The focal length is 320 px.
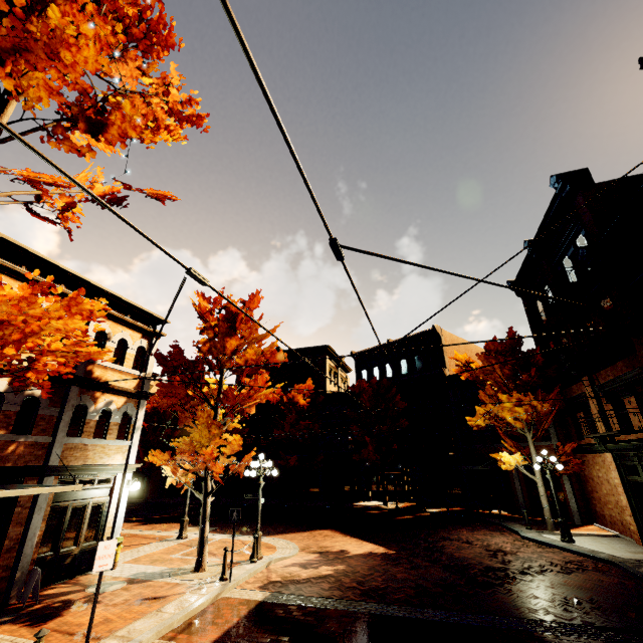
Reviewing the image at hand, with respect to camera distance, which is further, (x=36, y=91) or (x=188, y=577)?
(x=188, y=577)

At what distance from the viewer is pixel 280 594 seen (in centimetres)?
930

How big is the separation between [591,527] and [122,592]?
21290mm

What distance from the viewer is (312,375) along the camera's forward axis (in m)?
35.1

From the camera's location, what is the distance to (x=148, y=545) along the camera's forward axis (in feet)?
47.9

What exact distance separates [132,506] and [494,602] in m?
30.9

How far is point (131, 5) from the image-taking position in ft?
27.0

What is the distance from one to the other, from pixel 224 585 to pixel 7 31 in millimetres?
13351

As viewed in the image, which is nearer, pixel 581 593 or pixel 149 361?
pixel 581 593

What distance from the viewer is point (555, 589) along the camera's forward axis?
9.32 meters

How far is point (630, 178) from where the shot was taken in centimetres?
1373

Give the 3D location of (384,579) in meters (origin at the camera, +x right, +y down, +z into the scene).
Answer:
(2.02, 8.28, 10.34)

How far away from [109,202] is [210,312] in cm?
460

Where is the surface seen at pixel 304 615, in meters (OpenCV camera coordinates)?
(-0.41, 7.33, 8.02)

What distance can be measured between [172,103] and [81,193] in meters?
3.30

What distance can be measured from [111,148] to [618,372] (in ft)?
65.8

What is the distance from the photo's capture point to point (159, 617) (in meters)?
7.73

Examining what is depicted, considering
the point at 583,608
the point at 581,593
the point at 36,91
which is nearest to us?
the point at 36,91

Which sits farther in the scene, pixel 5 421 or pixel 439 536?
pixel 439 536

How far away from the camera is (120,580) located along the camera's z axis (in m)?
10.3

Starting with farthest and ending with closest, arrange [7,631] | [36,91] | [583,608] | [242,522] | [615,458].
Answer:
1. [242,522]
2. [615,458]
3. [583,608]
4. [7,631]
5. [36,91]

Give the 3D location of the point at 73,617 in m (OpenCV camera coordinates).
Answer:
(-6.07, 7.25, 7.88)

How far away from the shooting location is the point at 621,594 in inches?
351
